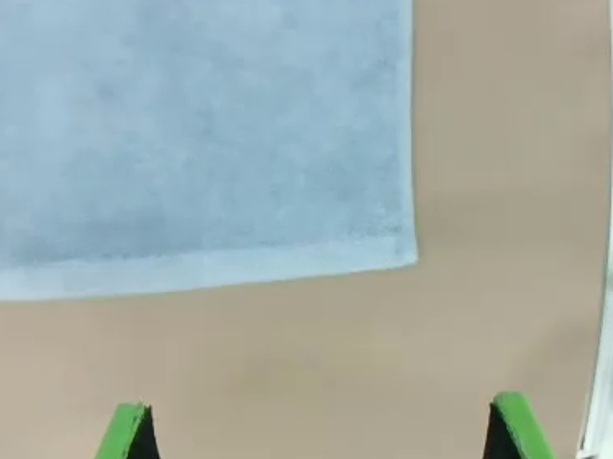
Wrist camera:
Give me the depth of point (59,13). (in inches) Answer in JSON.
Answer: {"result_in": 11}
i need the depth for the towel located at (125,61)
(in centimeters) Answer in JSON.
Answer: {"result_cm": 30}
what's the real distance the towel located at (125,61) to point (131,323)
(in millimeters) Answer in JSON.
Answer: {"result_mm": 145}
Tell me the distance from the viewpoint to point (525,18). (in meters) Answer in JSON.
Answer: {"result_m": 0.33}
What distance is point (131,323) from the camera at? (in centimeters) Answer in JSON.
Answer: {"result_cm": 33}
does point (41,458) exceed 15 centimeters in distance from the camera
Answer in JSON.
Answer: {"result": true}
